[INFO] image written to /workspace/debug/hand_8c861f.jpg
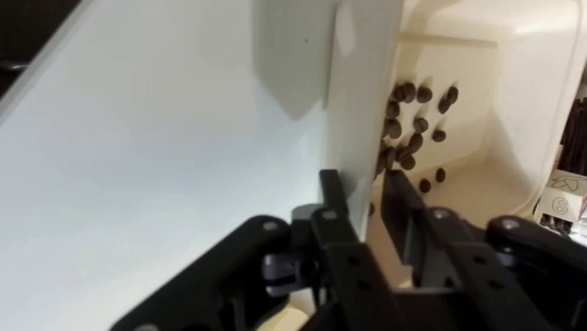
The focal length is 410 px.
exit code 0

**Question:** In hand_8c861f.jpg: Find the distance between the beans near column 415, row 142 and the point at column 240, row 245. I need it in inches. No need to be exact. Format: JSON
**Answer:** {"value_in": 6}

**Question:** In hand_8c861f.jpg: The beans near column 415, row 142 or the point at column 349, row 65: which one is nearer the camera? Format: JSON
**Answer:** {"value": "point at column 349, row 65"}

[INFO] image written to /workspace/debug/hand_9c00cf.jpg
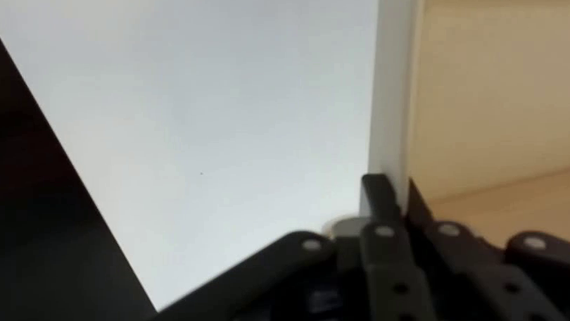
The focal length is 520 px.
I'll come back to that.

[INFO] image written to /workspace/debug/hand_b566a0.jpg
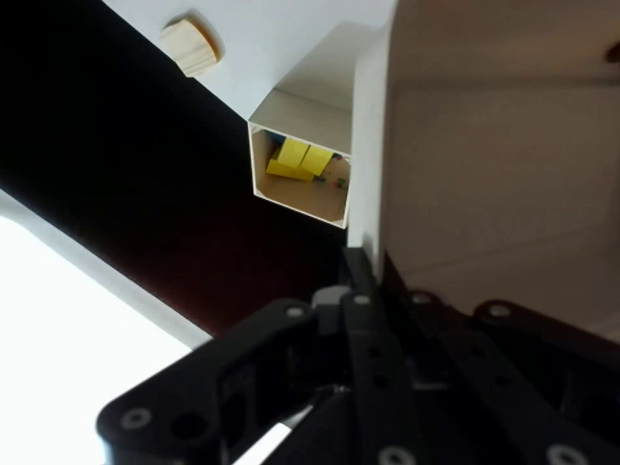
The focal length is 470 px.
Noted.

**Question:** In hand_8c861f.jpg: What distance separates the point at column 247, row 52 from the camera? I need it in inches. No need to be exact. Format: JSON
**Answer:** {"value_in": 6}

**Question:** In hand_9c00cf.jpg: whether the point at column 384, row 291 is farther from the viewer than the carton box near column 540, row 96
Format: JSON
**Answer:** {"value": false}

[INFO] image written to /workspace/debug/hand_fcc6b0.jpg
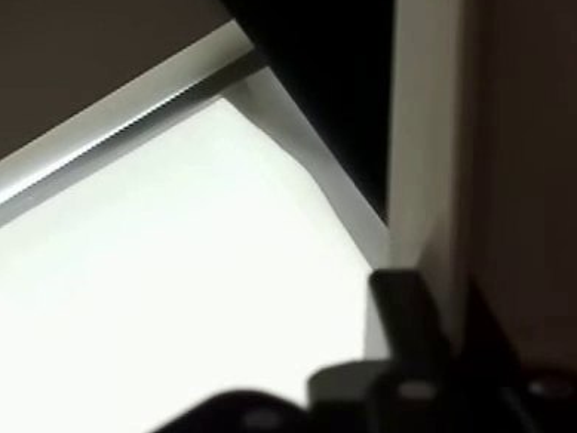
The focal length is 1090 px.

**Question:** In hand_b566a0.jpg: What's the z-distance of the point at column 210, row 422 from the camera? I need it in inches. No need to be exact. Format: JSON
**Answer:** {"value_in": 3}

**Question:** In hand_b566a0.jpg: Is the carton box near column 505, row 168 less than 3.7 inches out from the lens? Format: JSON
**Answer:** {"value": false}

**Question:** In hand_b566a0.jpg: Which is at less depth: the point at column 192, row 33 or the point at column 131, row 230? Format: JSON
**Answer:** {"value": "point at column 192, row 33"}

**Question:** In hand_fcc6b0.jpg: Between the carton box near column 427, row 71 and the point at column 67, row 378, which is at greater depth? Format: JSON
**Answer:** {"value": "point at column 67, row 378"}

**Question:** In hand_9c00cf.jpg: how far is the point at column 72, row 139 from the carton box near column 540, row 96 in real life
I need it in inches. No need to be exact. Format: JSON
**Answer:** {"value_in": 10}

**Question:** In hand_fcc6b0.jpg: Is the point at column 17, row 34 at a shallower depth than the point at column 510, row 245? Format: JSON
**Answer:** {"value": false}

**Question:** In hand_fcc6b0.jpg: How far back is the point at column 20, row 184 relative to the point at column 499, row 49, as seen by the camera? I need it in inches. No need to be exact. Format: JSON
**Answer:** {"value_in": 45}

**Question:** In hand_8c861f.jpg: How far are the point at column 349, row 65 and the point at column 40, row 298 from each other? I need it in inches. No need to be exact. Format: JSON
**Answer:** {"value_in": 5}

